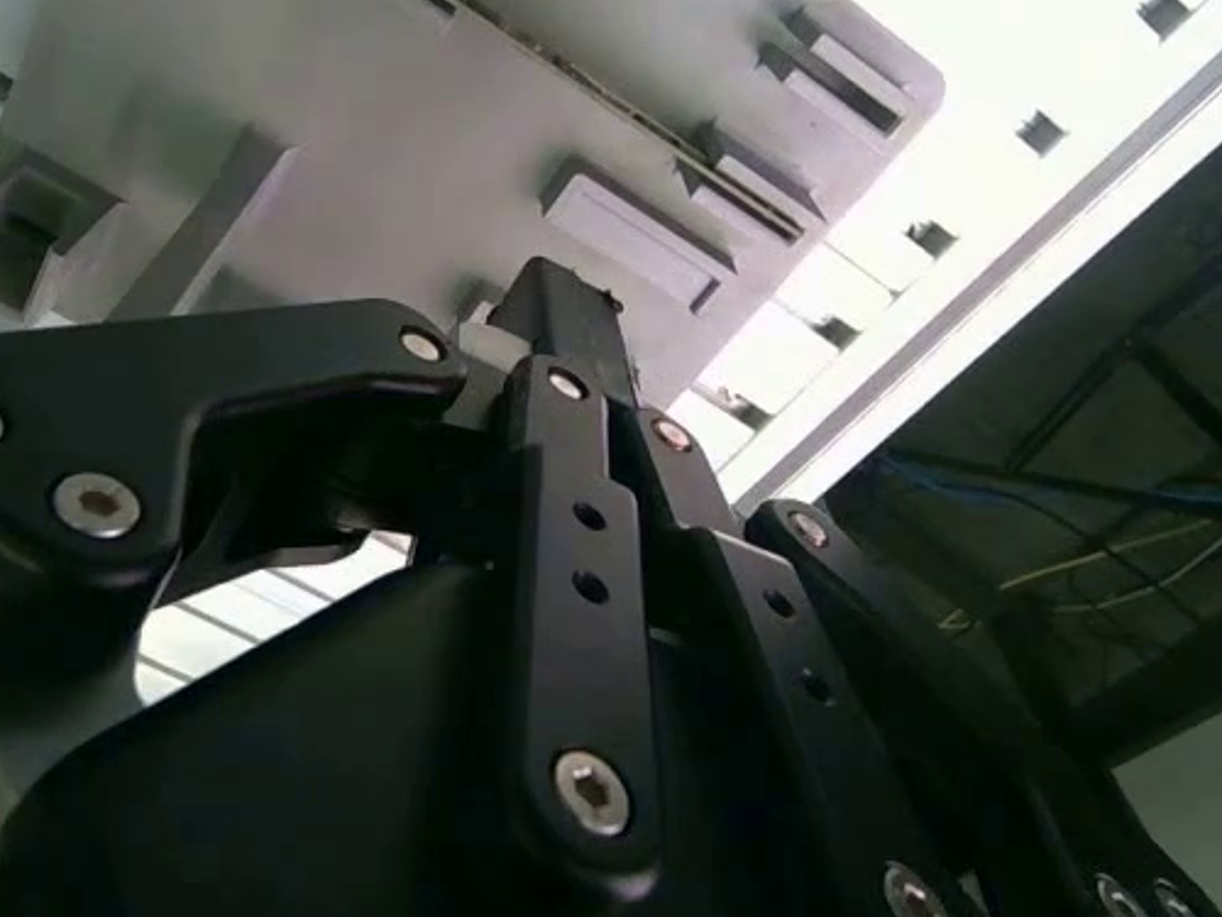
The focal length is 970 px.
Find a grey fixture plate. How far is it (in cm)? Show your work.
Pixel: (196, 20)
Endpoints: (44, 12), (911, 136)
Size in pixels = sqrt((911 - 44)^2 + (136 - 12)^2) = 876 px
Real size ≈ 22.9 cm
Distance from the camera = focal length * real size / size in pixels = 970 * 22.9 / 876 = 25.4 cm
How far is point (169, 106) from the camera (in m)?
0.271
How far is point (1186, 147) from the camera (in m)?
0.268
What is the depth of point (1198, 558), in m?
1.342
